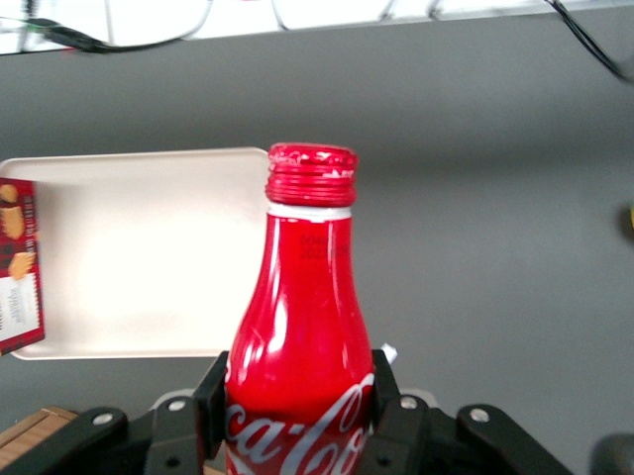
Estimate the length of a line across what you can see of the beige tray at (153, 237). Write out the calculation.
Physical size ≈ 26.9 cm
Opposite edges: (133, 154), (142, 356)
Apparent size = √((142 − 133)² + (356 − 154)²) = 202 px
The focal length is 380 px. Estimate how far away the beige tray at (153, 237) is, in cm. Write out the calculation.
Depth = focal length × physical size / apparent size = 380 × 26.9 / 202 = 50.6 cm
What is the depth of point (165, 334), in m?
0.51
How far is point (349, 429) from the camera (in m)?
0.11
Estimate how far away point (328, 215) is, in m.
0.11
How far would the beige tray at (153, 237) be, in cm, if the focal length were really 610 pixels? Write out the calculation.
Depth = focal length × physical size / apparent size = 610 × 26.9 / 202 = 81.2 cm
